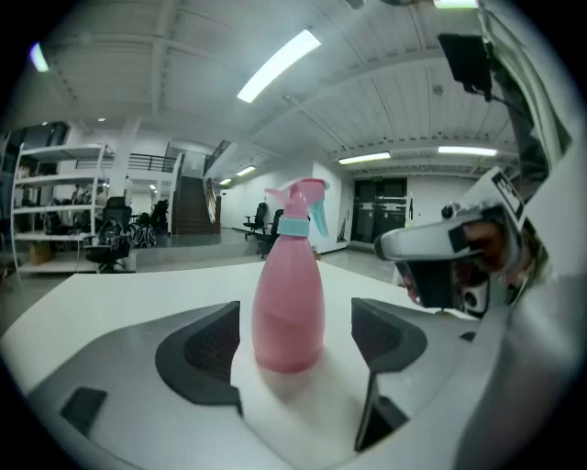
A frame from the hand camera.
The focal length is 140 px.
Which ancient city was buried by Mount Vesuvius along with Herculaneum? Pompeii
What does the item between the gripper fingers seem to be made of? It seems to be made of plastic.
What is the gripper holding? Nothing yet, it seems
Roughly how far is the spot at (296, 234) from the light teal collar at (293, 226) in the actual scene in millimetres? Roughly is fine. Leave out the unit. 6
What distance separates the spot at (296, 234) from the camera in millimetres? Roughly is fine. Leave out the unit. 95
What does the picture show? A wide-angle view past two gripper fingers shows a pink spray bottle on a white table, with shelves, chairs and stairs in the large room behind.
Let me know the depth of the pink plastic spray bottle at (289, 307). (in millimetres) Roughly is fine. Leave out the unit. 85
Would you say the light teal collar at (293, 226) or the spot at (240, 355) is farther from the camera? spot at (240, 355)
